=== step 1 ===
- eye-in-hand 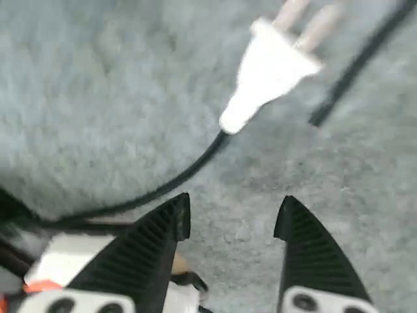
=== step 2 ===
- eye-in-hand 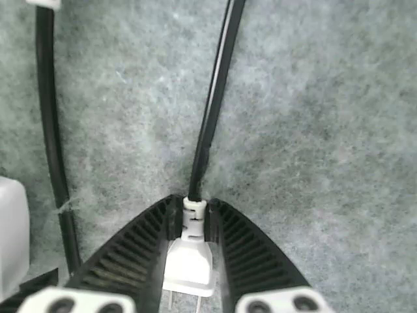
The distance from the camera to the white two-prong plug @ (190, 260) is 0.123 m.
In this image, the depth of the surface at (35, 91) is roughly 0.111 m.
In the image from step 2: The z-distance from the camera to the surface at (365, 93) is 0.110 m.
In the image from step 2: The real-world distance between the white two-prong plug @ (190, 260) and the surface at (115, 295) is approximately 0.052 m.
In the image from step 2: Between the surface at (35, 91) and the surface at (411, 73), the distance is 0.138 m.
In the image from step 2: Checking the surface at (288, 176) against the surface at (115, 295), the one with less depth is the surface at (115, 295).
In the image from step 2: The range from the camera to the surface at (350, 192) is 0.122 m.
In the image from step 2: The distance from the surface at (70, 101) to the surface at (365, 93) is 0.110 m.
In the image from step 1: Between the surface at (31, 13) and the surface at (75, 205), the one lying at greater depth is the surface at (75, 205).
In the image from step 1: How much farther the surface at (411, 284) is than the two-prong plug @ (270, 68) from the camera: 0.070 m.
